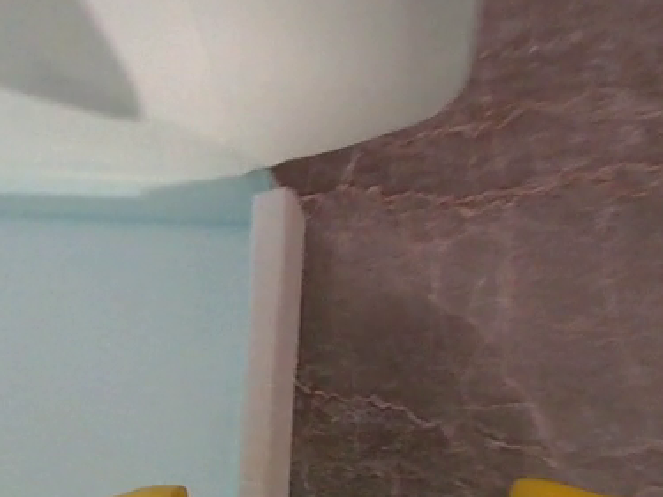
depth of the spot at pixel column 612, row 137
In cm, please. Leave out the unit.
16.3
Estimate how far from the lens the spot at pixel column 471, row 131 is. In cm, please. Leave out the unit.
16.6
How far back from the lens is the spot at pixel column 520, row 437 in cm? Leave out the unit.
15.6
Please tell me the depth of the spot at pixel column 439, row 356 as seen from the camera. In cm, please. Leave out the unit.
16.0
